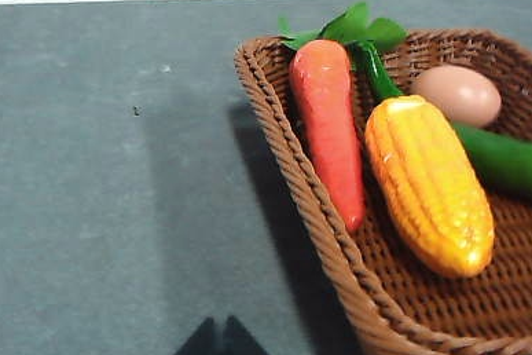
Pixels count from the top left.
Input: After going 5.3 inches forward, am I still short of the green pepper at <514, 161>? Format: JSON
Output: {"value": true}
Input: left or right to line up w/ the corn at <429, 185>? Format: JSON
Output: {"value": "right"}
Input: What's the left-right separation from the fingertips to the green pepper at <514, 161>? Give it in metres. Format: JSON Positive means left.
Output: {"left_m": -0.161}
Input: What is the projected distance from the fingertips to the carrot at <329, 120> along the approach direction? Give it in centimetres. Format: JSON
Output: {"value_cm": 25.1}
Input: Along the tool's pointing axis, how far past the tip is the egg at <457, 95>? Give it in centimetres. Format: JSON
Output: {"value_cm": 29.5}
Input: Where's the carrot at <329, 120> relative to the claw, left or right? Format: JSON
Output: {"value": "right"}
